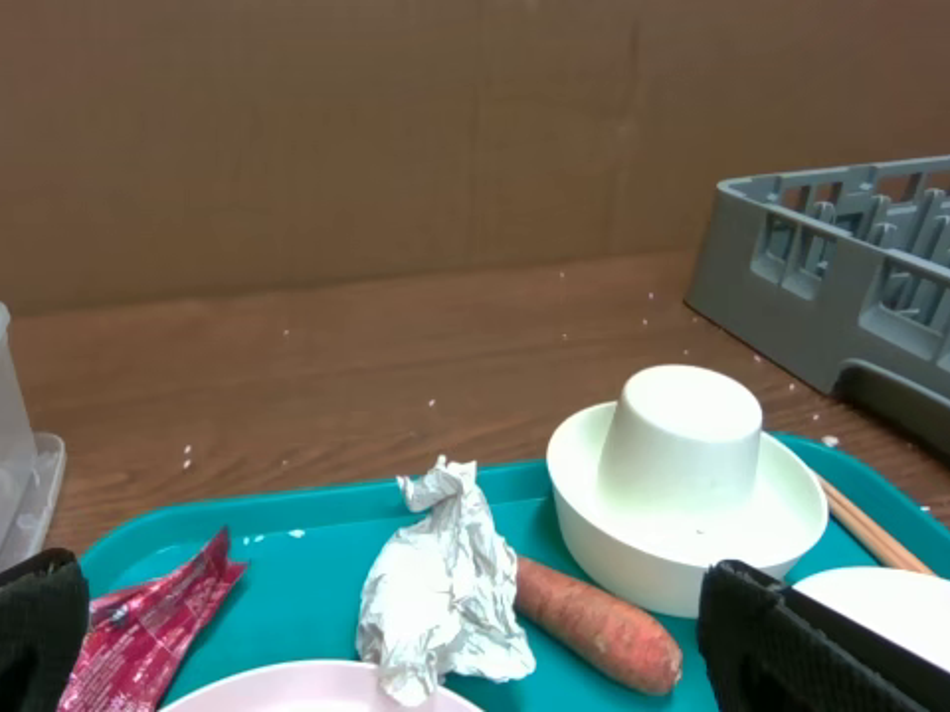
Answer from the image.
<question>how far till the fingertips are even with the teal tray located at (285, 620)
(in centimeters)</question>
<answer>13.6 cm.</answer>
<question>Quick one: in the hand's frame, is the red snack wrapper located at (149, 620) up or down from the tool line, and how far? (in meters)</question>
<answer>Down 0.142 m.</answer>
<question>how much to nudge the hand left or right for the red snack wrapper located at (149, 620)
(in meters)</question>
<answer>Left 0.102 m.</answer>
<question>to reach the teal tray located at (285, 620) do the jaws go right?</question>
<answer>No.</answer>
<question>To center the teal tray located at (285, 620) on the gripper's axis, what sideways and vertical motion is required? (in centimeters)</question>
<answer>Left 4.9 cm / down 16.0 cm.</answer>
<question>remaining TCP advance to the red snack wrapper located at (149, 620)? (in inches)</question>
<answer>4.7 in.</answer>
